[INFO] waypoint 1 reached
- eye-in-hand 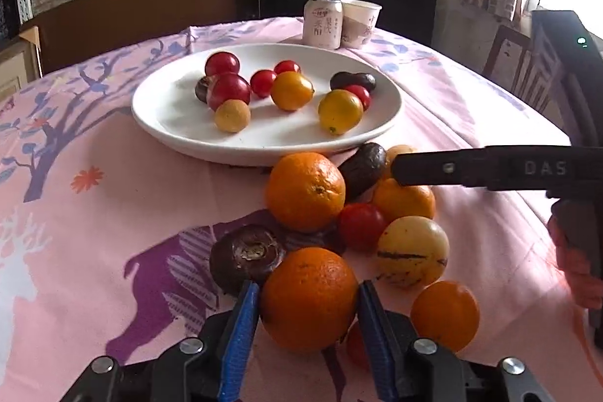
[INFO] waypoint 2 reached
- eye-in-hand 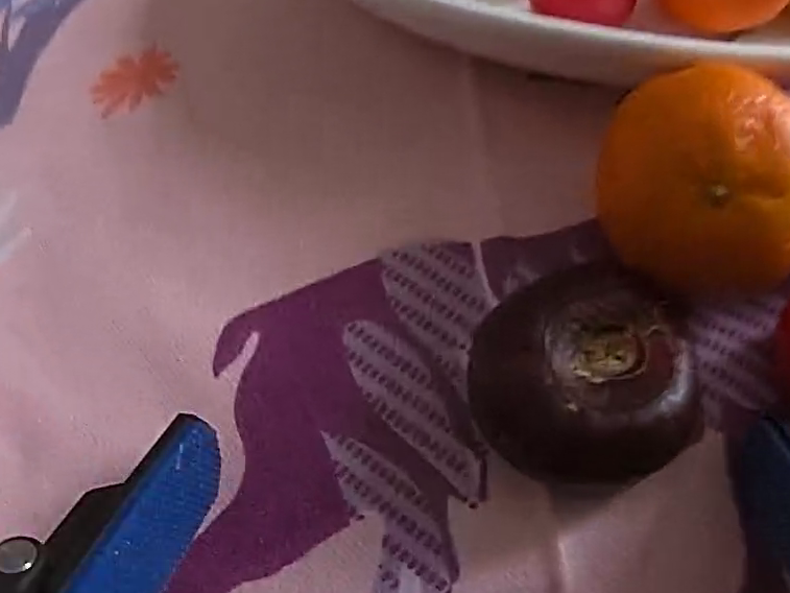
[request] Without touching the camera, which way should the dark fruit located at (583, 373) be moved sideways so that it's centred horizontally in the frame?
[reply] left
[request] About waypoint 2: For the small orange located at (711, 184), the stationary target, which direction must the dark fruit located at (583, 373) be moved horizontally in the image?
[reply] right
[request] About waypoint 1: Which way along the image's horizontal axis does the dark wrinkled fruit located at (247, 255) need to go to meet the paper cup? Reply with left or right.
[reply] right
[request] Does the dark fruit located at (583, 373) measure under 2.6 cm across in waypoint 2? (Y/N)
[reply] N.
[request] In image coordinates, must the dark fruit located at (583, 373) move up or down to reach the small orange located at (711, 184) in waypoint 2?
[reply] up
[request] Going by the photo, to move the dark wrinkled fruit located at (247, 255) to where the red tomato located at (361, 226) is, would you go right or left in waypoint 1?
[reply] right
